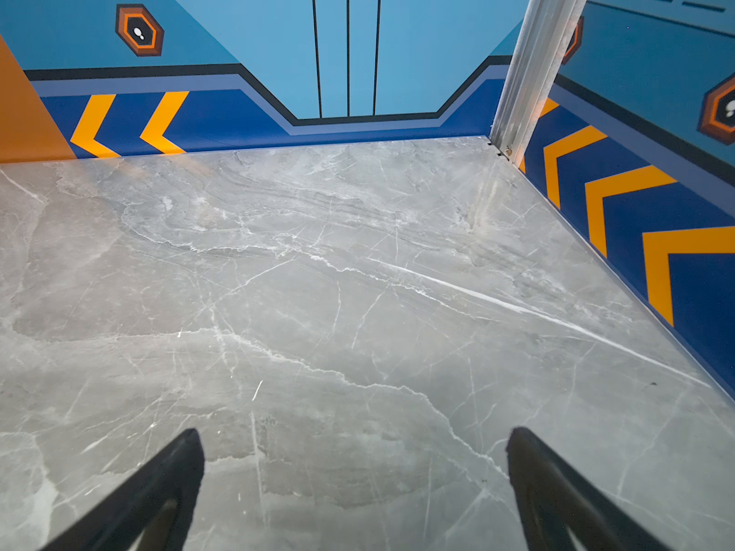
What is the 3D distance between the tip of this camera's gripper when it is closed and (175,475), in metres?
0.048

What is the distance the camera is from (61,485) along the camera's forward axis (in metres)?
0.150

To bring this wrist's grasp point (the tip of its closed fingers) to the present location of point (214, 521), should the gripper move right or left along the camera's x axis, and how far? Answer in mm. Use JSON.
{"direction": "left", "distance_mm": 67}

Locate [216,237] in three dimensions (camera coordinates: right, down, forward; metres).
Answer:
(-0.136, -0.033, 0.271)

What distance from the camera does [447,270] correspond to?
0.846ft

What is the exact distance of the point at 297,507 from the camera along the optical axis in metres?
0.151

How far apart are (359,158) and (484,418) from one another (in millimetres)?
295

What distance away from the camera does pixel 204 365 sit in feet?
0.637

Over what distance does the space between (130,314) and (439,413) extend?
22.0 cm

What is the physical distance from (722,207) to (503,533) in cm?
27.9

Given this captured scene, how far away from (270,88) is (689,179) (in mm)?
427

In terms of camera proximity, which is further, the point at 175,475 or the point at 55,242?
the point at 55,242

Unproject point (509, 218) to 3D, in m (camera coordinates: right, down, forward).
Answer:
(0.137, -0.053, 0.307)

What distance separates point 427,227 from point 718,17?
0.251 metres

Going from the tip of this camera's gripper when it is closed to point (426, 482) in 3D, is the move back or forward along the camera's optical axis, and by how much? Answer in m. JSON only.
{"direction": "forward", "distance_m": 0.065}

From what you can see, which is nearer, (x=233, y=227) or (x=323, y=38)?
(x=233, y=227)

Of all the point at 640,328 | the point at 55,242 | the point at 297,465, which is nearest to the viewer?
the point at 297,465

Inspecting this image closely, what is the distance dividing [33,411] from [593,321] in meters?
0.362

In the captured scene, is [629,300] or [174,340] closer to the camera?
[174,340]

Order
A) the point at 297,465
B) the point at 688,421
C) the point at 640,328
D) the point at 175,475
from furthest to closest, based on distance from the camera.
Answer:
the point at 640,328
the point at 688,421
the point at 297,465
the point at 175,475

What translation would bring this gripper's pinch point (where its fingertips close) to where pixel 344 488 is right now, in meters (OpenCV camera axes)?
(-0.007, 0.052, 0.062)

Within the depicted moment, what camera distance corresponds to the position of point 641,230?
1.008 feet

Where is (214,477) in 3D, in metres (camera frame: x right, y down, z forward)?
(-0.078, 0.096, 0.156)

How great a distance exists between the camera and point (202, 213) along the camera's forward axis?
29.2cm

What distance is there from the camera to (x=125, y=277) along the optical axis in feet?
0.779

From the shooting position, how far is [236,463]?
161 millimetres

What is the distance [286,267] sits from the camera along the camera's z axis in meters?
0.252
